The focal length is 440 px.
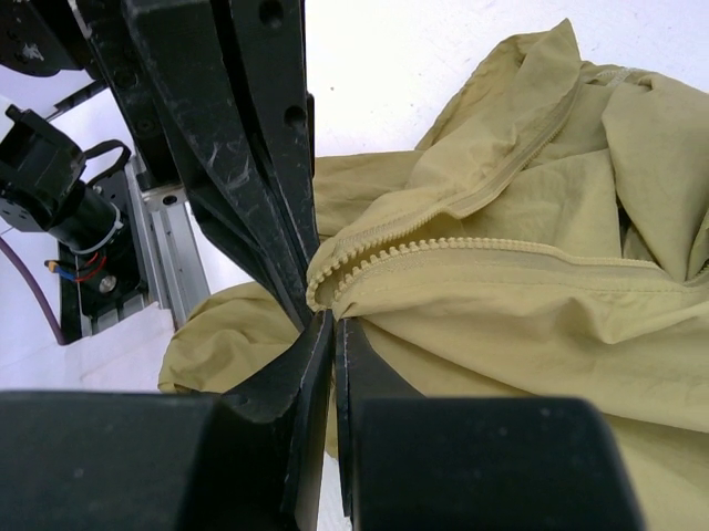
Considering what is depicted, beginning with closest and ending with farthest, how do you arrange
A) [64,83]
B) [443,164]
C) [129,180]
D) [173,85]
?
1. [173,85]
2. [443,164]
3. [129,180]
4. [64,83]

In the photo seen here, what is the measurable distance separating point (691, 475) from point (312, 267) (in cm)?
19.4

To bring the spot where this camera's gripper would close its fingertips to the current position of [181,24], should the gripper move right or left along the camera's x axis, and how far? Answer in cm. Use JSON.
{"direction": "left", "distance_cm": 4.1}

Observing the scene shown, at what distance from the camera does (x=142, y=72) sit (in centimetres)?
13.6

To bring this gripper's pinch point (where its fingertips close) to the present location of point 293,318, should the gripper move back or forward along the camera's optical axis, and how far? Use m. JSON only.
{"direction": "forward", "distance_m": 0.024}

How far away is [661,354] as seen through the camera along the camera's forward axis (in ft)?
0.613

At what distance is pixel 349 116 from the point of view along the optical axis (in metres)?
0.472

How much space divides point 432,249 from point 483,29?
1.431 feet

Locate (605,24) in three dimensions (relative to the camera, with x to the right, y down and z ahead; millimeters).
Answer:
(252, -249, 431)

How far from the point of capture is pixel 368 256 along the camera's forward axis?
0.156m

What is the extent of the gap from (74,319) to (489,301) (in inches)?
17.38

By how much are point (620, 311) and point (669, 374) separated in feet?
0.123

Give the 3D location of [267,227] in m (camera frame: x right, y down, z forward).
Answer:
(-0.030, -0.016, 0.151)

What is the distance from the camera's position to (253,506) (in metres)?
0.043

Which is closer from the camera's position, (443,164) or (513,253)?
(513,253)

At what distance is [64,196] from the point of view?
0.399 meters

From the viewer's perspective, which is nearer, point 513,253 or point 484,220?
point 513,253

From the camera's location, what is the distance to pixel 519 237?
0.286m

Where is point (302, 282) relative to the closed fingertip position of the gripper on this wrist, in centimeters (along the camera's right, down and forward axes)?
(-1.3, -1.3, 0.9)

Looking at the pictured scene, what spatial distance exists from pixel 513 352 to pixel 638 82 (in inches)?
10.80

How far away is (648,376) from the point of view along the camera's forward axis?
186 mm

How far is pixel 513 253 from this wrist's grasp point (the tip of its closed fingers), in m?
0.070

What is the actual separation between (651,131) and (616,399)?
6.30 inches

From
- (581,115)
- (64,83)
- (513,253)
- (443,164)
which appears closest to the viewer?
(513,253)

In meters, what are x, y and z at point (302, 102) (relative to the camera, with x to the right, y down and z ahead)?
(-0.017, -0.057, 0.145)

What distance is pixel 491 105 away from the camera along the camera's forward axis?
363 mm

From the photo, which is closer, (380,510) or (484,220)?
(380,510)
